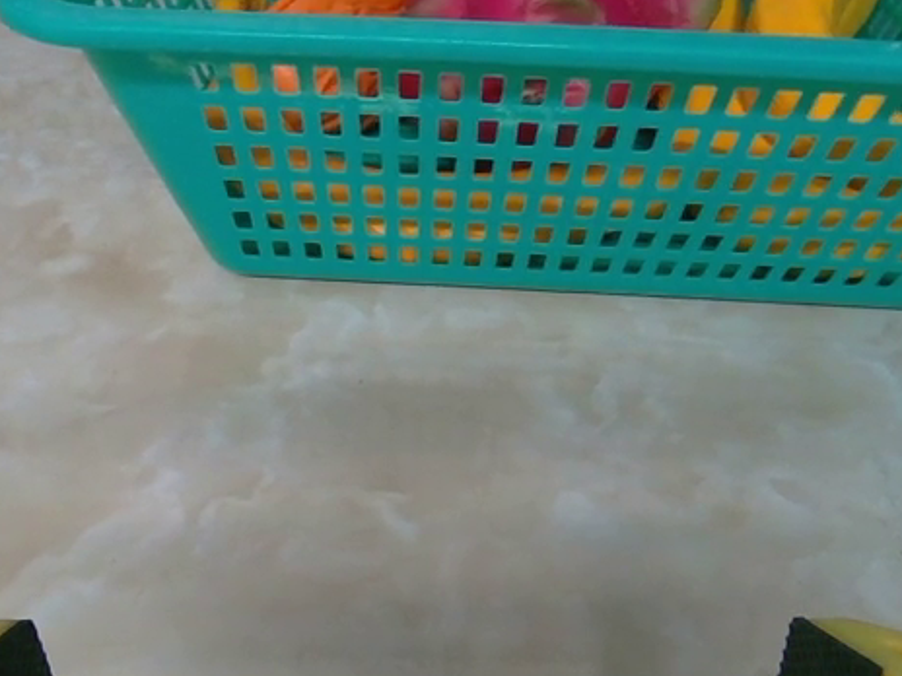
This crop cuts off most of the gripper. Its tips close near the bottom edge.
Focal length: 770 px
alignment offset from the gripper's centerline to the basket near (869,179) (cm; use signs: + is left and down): [-13, -3]
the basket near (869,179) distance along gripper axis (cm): 15
